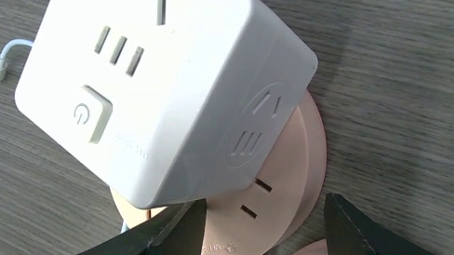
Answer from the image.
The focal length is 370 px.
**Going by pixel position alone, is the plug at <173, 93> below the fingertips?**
No.

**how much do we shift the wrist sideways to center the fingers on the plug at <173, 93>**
Left: 0.020 m.

